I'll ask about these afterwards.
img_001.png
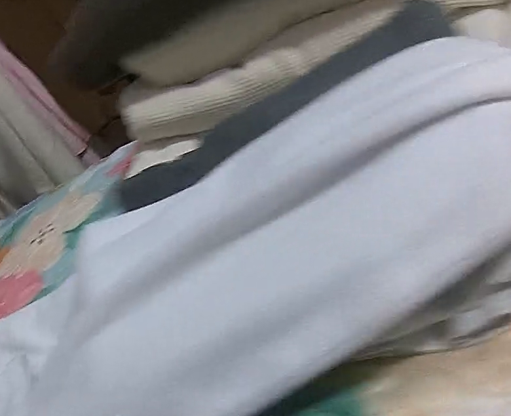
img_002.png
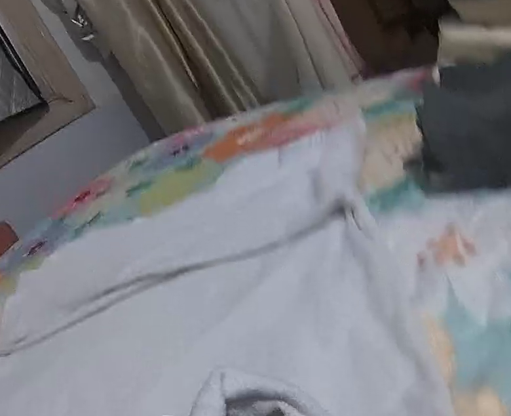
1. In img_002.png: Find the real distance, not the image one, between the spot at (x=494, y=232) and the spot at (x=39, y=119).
143.0 centimetres.
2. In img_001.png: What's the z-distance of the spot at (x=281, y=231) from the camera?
18.1 centimetres.
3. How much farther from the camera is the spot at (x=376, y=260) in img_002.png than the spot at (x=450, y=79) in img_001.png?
16.2 centimetres.
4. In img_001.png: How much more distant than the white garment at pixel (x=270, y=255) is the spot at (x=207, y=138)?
10.1 centimetres.
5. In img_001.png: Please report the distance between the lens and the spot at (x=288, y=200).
18.3 centimetres.
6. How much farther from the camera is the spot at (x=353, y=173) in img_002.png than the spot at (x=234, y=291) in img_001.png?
25.1 centimetres.
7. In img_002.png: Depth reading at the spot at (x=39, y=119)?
141.6 centimetres.
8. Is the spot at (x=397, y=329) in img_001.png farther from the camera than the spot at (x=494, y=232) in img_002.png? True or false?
False.
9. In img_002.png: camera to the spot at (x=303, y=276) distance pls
35.0 centimetres.
